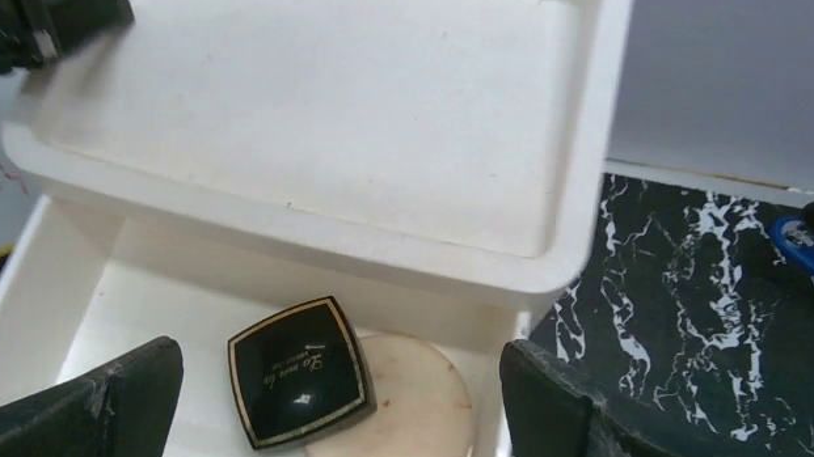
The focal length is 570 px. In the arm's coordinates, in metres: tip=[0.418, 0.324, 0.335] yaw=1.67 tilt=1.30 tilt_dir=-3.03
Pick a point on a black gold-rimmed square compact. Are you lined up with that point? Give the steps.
Black gold-rimmed square compact: at (303, 392)
Where the gripper would land if lowered straight down: (359, 441)
Error right in the image: about -0.026 m
Error up in the image: about 0.021 m
Image right, in the arm's axes = (cos(yaw), sin(yaw)) = (cos(1.67), sin(1.67)) = (-0.099, 0.995)
Image up, in the arm's axes = (-sin(yaw), cos(yaw)) = (-0.995, -0.099)
Move = error right * image right + error up * image up = -0.026 * (-0.099, 0.995) + 0.021 * (-0.995, -0.099) = (-0.018, -0.028) m
New position = tip + move = (0.418, 0.324) + (-0.018, -0.028) = (0.400, 0.296) m
Distance to move = sqrt((-0.018)^2 + (-0.028)^2) = 0.033 m
Lined up (within 0.02 m)? 0.033 >= 0.02, so no
